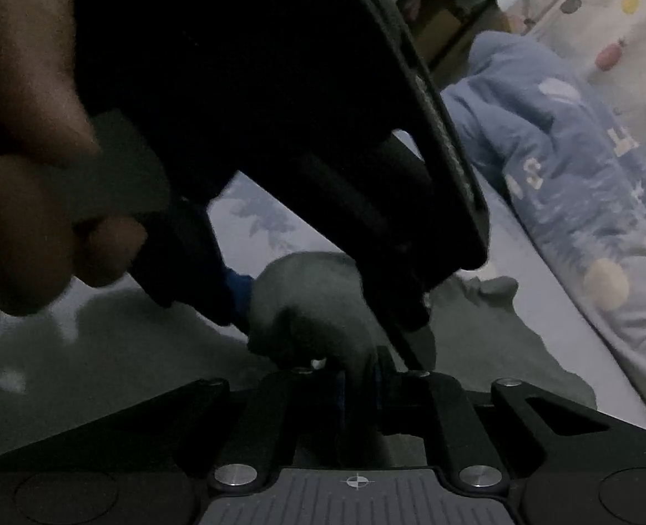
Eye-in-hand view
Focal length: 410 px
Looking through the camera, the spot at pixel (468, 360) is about 25.9 centimeters away.
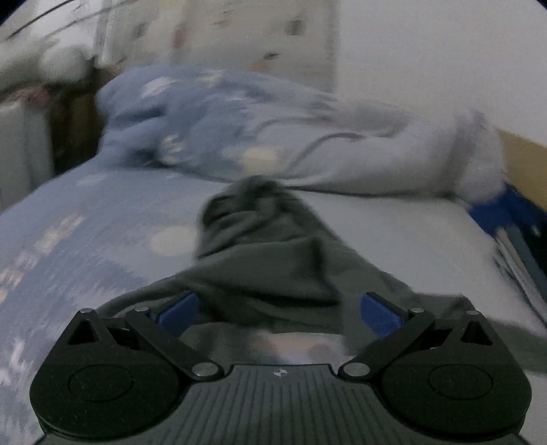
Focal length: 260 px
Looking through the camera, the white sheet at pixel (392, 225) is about 50.8 centimeters away.
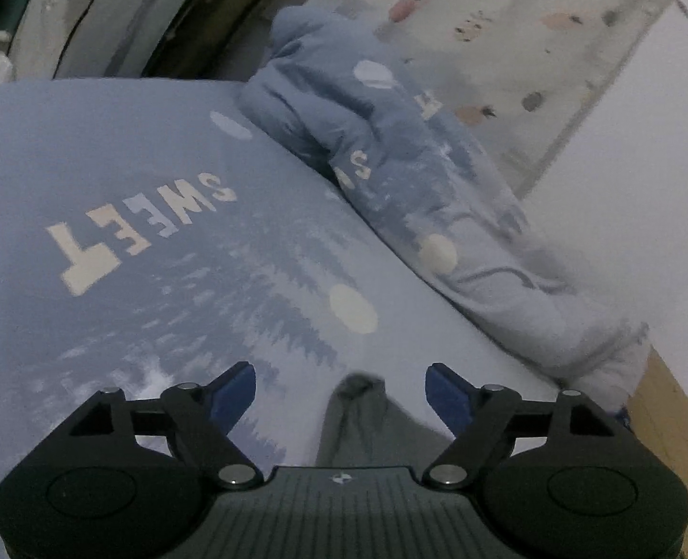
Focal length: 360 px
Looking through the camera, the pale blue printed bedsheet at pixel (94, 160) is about 29.1 centimeters away.
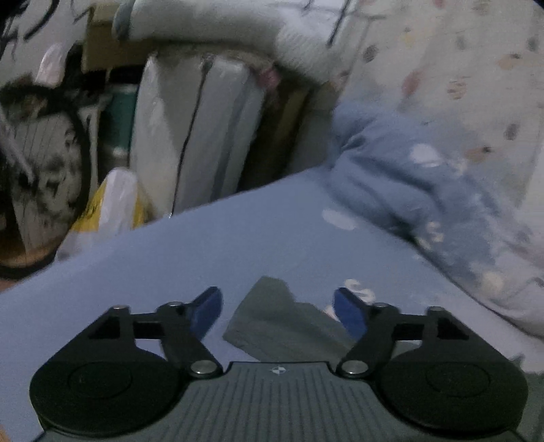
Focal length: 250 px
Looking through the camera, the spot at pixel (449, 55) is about 75.6 centimeters away.
